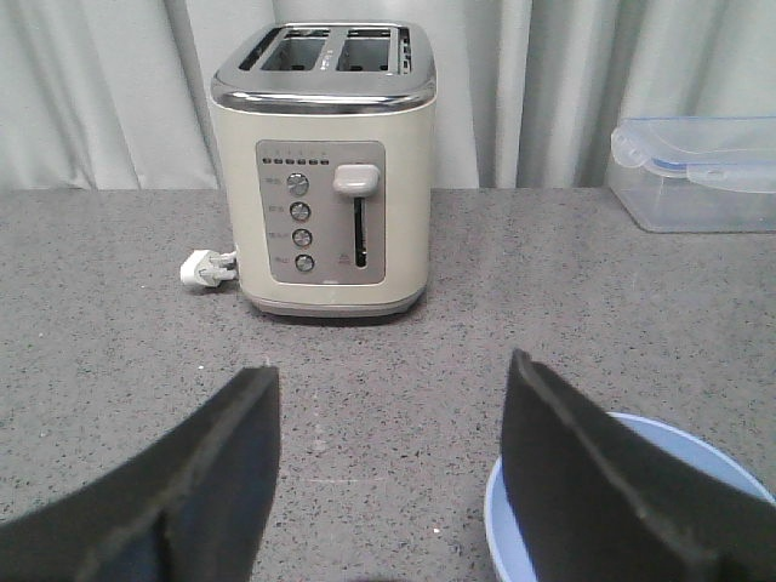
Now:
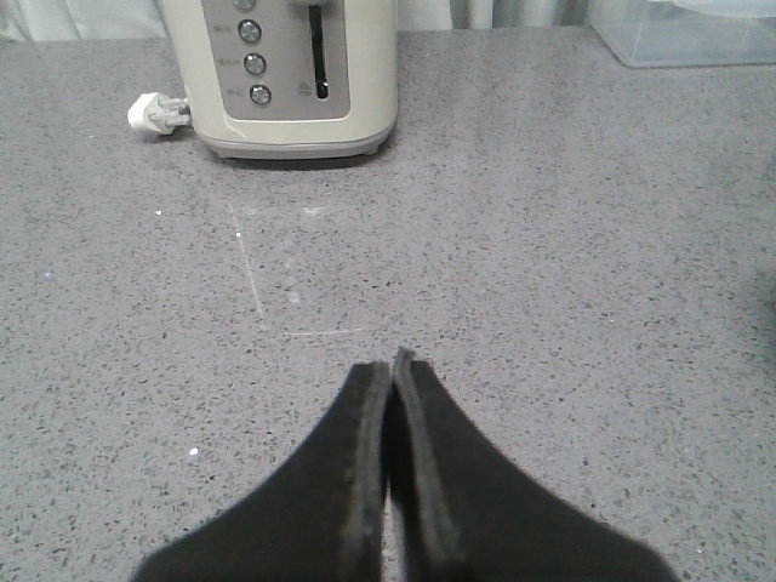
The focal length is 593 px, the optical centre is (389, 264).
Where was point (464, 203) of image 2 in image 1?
[492, 367]
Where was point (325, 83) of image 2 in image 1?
[364, 254]
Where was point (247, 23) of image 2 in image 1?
[299, 205]
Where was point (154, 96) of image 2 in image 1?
[206, 253]
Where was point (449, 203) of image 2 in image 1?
[476, 367]
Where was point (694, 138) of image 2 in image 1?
[714, 308]
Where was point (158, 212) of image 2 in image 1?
[200, 367]
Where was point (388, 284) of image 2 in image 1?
[417, 454]
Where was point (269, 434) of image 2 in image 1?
out of view
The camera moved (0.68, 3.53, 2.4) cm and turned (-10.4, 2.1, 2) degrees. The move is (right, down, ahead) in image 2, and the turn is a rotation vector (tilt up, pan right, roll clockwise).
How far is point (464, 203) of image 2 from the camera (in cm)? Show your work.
In image 1: (492, 367)
Lens distortion: small
With the camera's turn undone = (492, 367) rotated by (10.4, -2.1, -2) degrees = (470, 255)
Shift in y = 255 - 203 = 52 px
Pixels from centre = 255 - 264 = -9 px
Depth = (focal length * move down - pixels from centre * move ahead) / shift = (593 * 3.53 - (-9) * 2.4) / 52 = (2093.29 - (-21.6)) / 52 = 2114.89 / 52 = 40.7 cm
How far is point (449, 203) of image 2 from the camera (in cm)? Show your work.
In image 1: (476, 367)
Lens distortion: small
With the camera's turn undone = (476, 367) rotated by (10.4, -2.1, -2) degrees = (454, 255)
Shift in y = 255 - 203 = 52 px
Pixels from centre = 255 - 264 = -9 px
Depth = (focal length * move down - pixels from centre * move ahead) / shift = (593 * 3.53 - (-9) * 2.4) / 52 = (2093.29 - (-21.6)) / 52 = 2114.89 / 52 = 40.7 cm
